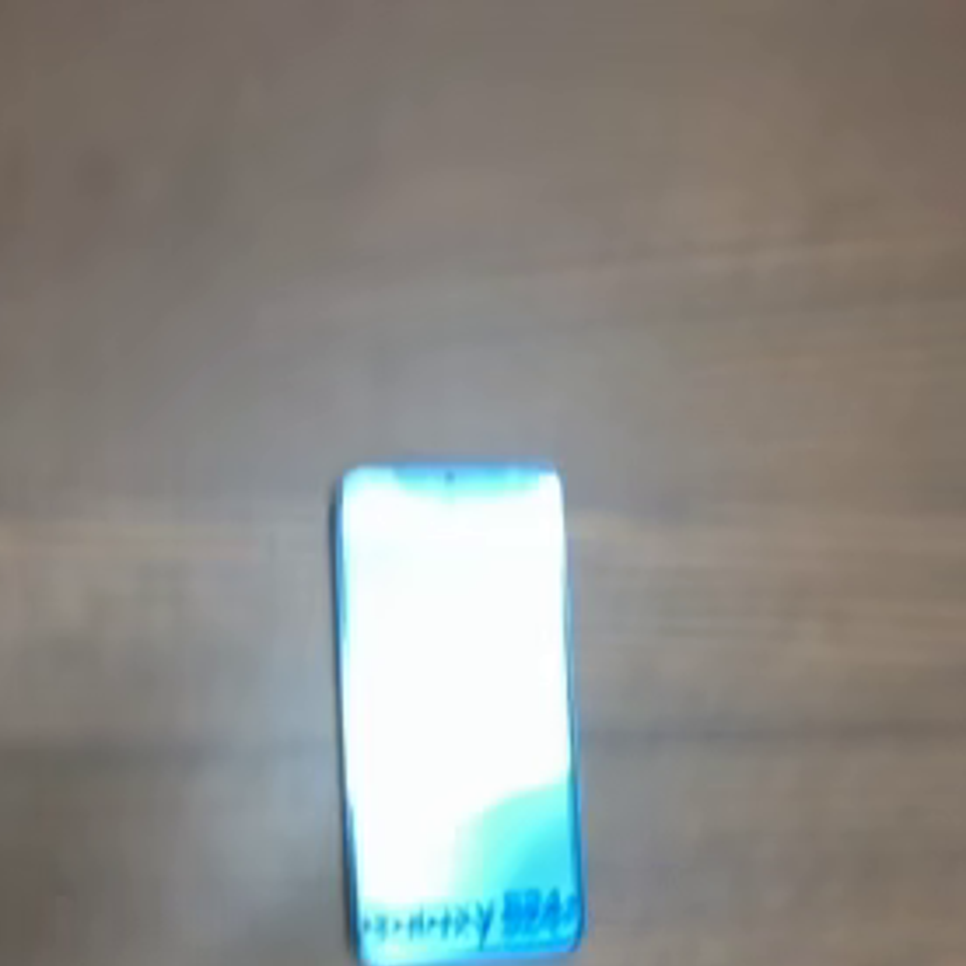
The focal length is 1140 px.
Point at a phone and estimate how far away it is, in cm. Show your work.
Position in the image: (456, 680)
Edge pixels: (445, 466), (469, 959)
Span in pixels = √((469 - 445)² + (959 - 466)²) = 494 px
Actual span ≈ 16.3 cm
Depth = focal length · actual span / span in pixels = 1140 · 16.3 / 494 = 37.6 cm
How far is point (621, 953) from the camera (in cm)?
38.3
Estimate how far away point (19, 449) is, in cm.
35.7
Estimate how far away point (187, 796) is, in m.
0.356
